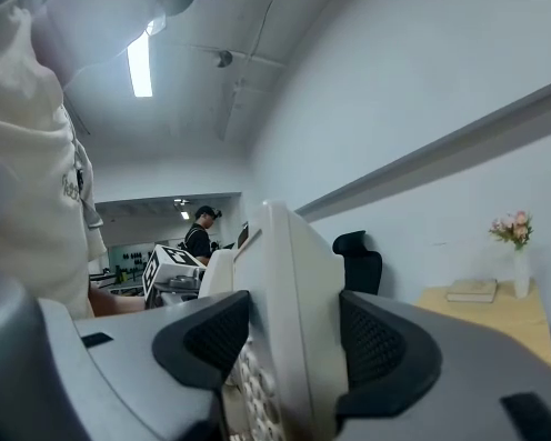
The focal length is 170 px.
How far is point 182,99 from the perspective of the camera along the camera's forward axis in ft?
7.134

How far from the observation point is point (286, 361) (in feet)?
0.217

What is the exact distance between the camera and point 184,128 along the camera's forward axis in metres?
2.822

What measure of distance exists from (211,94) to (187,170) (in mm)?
1442

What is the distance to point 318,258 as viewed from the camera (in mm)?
89

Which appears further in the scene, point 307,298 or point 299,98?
point 299,98

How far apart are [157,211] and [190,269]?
5510 millimetres

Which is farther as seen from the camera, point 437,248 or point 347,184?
point 347,184

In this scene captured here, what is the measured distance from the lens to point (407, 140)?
709 mm

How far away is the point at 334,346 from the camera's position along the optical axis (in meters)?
0.078

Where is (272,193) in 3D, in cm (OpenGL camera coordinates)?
(-4.8, 41.7, -261.0)

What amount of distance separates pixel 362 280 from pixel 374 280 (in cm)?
12.3

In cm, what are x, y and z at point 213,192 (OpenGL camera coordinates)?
(-118.9, 52.3, -315.4)

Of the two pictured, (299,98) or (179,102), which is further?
(179,102)

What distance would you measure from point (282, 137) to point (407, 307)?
96.89 inches

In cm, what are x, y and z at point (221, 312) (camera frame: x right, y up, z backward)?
(-2.5, -4.2, -7.1)

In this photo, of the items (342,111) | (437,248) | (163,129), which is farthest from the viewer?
(163,129)

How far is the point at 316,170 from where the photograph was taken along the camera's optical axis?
5.128 feet

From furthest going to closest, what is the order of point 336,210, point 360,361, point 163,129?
point 163,129
point 336,210
point 360,361

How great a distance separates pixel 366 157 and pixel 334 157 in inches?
13.23

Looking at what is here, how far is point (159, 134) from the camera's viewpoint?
2.774 metres

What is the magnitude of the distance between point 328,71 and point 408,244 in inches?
65.91

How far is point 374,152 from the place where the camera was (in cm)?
92.7
